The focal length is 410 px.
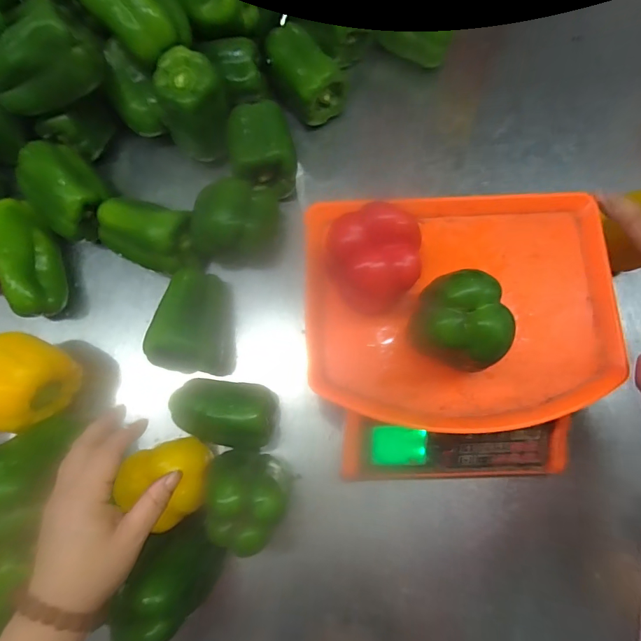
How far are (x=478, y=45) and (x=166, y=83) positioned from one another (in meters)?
0.430

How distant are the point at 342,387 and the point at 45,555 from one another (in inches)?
9.71

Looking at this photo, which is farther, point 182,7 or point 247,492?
point 182,7

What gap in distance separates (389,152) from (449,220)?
7.00 inches

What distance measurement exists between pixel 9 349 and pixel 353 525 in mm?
401

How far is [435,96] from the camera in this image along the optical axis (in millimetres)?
559

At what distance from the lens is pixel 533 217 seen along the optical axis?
403mm

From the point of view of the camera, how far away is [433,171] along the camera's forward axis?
0.548m

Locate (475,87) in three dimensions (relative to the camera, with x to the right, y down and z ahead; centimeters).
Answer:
(21.7, -32.5, 56.6)

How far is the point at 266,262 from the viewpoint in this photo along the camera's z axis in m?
0.547

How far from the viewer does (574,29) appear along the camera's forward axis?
0.569 meters

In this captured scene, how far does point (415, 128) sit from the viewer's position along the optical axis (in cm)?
55.3

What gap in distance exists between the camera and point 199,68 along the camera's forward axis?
1.452ft

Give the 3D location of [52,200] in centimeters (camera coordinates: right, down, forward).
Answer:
(-29.9, -13.4, 45.3)

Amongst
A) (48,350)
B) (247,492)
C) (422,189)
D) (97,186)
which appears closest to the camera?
(247,492)

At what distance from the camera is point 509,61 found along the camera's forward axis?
0.571 m

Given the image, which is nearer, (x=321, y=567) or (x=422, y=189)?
(x=321, y=567)

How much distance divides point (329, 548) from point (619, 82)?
2.339 ft

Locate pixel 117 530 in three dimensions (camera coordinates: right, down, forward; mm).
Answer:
(-149, 155, 299)

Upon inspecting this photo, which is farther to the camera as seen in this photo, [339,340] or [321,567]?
[321,567]

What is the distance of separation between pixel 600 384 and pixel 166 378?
0.456m

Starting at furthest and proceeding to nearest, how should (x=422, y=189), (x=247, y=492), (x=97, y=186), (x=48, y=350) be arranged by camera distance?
1. (x=422, y=189)
2. (x=97, y=186)
3. (x=48, y=350)
4. (x=247, y=492)

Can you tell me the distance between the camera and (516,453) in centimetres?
44.7
